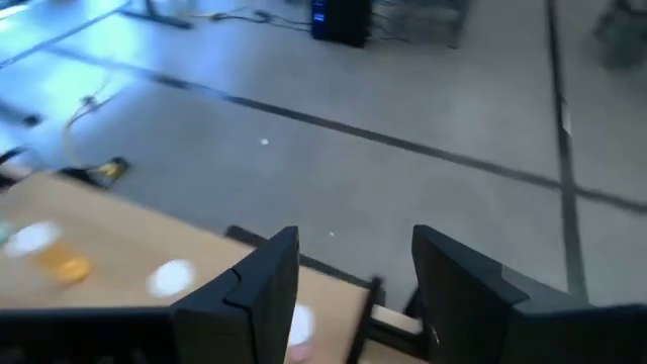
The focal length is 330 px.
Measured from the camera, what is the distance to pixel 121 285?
29.2 cm

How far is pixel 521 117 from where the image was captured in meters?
2.105

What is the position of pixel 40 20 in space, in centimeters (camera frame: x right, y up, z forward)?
(-245.2, 136.8, 275.5)

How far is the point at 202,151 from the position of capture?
1804mm

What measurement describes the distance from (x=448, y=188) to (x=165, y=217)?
1.552 metres

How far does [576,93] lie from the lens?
7.614ft

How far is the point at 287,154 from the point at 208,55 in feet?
4.148

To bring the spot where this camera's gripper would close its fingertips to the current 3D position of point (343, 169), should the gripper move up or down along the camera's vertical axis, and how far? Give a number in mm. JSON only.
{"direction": "up", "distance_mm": 85}

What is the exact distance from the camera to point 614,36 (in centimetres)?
259.2

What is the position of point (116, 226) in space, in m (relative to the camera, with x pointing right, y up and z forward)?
(-0.217, -0.046, 0.331)

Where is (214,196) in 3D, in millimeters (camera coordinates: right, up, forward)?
(-560, -72, 1599)

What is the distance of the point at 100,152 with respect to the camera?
178.4 centimetres

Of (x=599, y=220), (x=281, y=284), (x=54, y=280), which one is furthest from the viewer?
(x=599, y=220)

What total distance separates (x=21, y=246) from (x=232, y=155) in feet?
5.197

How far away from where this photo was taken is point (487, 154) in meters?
1.861

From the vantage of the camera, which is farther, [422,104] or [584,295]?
[422,104]

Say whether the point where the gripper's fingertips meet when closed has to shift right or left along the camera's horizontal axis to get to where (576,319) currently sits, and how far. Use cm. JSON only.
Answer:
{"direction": "right", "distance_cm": 2.4}

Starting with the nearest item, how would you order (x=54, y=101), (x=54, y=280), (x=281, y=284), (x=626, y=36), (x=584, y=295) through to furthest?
(x=281, y=284) < (x=54, y=280) < (x=584, y=295) < (x=54, y=101) < (x=626, y=36)

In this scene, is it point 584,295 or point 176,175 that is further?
point 176,175

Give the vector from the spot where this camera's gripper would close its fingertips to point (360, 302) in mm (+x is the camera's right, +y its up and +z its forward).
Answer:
(19, -98, 204)

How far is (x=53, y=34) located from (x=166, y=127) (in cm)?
169.0

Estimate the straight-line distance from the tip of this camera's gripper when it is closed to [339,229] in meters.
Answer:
1.398

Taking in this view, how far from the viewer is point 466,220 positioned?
1.550 meters

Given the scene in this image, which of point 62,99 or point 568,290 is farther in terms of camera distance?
point 62,99

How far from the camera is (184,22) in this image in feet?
9.295

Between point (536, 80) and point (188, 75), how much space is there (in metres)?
2.532

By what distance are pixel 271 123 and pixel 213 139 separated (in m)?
0.344
